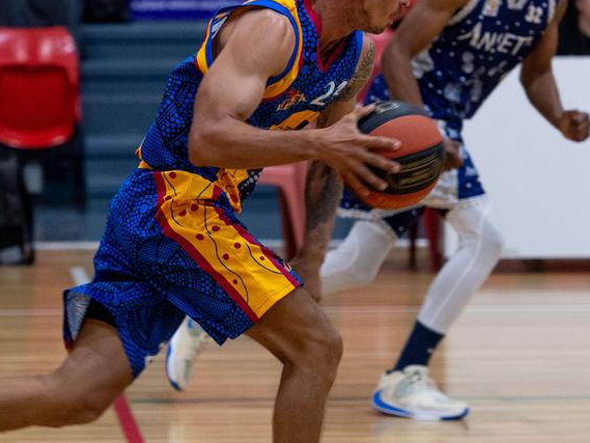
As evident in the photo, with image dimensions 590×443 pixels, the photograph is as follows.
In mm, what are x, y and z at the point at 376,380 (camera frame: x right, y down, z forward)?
(302, 584, 11973)

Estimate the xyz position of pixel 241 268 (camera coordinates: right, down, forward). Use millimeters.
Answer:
(-118, 102, 7126)

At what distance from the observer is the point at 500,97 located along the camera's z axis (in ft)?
54.2

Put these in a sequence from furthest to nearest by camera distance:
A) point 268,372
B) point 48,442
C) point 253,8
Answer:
1. point 268,372
2. point 48,442
3. point 253,8

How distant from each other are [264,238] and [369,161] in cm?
1184

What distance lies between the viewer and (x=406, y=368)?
429 inches

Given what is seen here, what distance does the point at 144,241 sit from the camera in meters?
7.25

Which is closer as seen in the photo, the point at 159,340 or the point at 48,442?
the point at 159,340

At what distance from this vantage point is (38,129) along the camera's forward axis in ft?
62.0

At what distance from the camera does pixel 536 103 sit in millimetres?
11163

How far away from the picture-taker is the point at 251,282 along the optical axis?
7.11 m

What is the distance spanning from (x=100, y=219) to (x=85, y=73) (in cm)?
152

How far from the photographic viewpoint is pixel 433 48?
36.3ft

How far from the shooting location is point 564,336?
13513 millimetres

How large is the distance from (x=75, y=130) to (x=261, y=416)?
9.04 metres

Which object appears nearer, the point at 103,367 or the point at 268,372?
the point at 103,367

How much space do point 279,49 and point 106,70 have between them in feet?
44.5

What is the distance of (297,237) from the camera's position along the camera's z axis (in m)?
16.6

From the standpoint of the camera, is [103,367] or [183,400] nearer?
[103,367]

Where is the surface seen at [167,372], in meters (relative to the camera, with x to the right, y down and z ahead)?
(-0.44, 0.52, 11.23)

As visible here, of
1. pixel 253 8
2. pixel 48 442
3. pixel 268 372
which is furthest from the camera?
pixel 268 372

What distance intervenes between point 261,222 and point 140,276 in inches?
451

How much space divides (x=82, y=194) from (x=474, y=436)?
32.4ft
